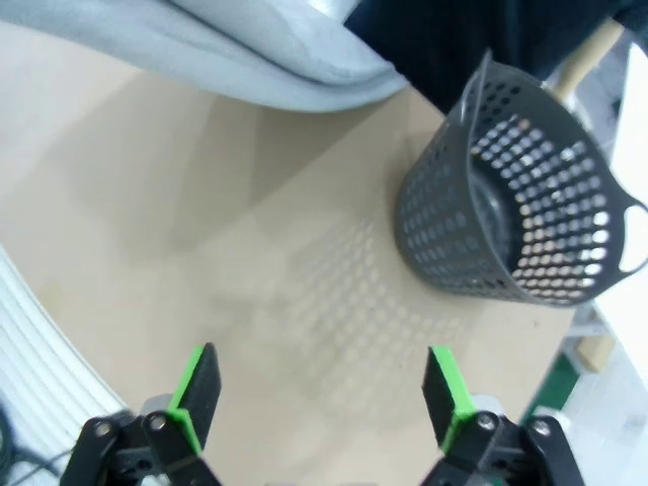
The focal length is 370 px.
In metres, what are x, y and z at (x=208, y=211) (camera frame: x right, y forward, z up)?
(-0.139, 0.422, 0.050)

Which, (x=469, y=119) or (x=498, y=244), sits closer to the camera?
(x=469, y=119)

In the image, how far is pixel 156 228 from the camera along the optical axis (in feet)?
1.329

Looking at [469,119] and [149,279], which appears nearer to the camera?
[469,119]

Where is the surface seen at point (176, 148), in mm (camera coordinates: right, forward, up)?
(-187, 426, 132)

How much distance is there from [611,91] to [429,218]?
265.8 cm

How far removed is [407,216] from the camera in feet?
1.365

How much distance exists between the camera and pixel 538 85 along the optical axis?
307mm

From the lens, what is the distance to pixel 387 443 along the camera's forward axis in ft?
1.389

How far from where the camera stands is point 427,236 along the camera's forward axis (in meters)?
0.373

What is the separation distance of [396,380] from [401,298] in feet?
0.345

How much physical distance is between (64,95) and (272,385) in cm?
49.6

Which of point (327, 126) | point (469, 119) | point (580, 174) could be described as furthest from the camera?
point (327, 126)

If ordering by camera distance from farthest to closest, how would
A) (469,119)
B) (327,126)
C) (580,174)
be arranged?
(327,126) > (580,174) > (469,119)

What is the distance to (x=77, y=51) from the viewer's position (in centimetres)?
41.4

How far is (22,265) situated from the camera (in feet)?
1.164

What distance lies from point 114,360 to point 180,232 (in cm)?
17.4

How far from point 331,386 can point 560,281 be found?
316mm

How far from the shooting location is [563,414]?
4.047 ft

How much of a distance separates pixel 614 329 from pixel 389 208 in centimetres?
57.5

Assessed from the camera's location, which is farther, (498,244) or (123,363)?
(498,244)

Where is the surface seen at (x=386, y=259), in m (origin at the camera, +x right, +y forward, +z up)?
(0.079, 0.463, -0.009)

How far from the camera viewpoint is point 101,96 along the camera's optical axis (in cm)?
41.3
